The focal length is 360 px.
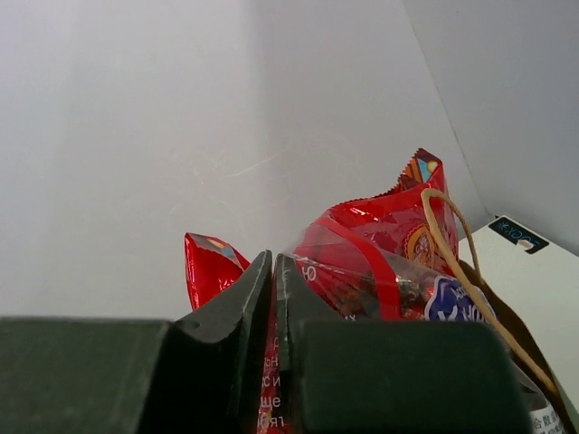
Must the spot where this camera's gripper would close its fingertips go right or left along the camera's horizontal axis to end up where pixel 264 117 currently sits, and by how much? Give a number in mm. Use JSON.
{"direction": "left", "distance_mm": 35}

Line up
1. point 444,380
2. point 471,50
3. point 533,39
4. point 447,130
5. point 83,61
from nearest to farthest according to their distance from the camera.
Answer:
point 444,380 → point 533,39 → point 471,50 → point 83,61 → point 447,130

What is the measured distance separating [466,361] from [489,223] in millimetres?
730

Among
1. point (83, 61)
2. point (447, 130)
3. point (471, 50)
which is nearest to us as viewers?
point (471, 50)

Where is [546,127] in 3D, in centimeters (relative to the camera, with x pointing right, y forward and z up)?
(31.2, 42.5, 11.6)

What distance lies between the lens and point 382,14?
54.0 cm

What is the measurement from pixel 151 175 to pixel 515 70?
539 millimetres

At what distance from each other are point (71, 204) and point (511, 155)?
0.703 m

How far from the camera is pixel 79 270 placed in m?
0.639

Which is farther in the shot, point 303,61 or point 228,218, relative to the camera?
point 228,218

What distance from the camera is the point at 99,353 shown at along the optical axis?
0.032 meters

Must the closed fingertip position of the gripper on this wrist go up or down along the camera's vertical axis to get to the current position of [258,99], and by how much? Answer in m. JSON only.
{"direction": "up", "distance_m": 0.213}

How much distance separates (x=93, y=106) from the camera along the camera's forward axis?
1.761 feet

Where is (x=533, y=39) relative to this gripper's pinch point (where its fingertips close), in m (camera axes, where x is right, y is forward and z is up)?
(0.264, 0.221, 0.210)

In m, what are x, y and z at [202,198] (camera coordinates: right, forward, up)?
(-0.153, 0.617, 0.042)

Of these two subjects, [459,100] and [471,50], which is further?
[459,100]

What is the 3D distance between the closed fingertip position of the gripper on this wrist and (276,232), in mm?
512

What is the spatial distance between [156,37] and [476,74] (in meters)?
0.459

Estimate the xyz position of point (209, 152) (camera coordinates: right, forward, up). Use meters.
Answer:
(-0.133, 0.588, 0.116)

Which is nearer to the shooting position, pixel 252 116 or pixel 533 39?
pixel 533 39

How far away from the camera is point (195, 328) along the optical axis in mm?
72

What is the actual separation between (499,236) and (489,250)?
0.038 metres

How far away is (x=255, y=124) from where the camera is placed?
1.905 ft

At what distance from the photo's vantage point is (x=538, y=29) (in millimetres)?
358

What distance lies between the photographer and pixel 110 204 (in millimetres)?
600

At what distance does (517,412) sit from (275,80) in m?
0.583

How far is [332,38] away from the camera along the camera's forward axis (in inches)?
21.45
